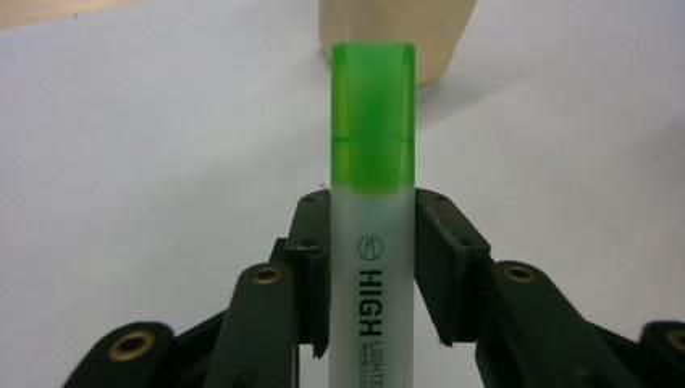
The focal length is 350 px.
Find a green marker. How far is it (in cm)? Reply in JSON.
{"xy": [372, 160], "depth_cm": 8.5}
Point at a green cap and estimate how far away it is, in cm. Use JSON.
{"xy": [372, 109], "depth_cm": 8.2}
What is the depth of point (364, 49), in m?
0.082
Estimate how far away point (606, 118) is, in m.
0.274
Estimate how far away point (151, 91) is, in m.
0.244
